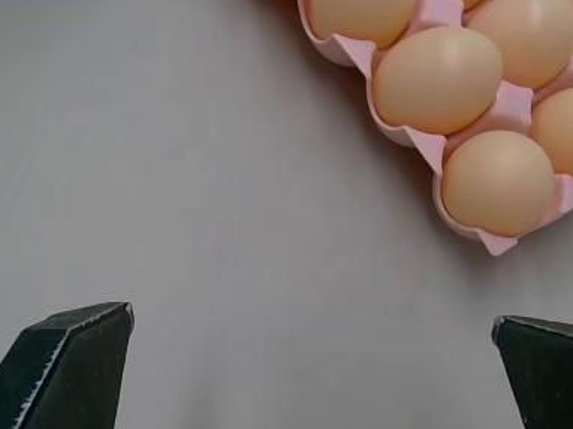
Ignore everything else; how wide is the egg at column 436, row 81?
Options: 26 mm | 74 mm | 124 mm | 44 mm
44 mm
